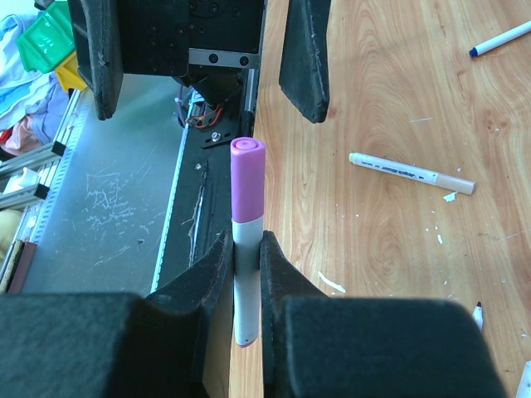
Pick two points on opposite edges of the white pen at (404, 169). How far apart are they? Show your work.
Actual size ≈ 12.1 cm
Endpoints: (350, 155), (474, 189)
Apparent size = √((474 − 350)² + (189 − 155)²) = 129 px
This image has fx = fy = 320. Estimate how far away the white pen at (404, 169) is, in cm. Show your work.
Depth = focal length × actual size / apparent size = 320 × 12.1 / 129 = 30.0 cm
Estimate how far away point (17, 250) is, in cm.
57.7
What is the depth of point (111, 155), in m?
0.63
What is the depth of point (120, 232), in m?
0.51
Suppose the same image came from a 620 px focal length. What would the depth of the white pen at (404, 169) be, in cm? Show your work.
Depth = focal length × actual size / apparent size = 620 × 12.1 / 129 = 58.2 cm
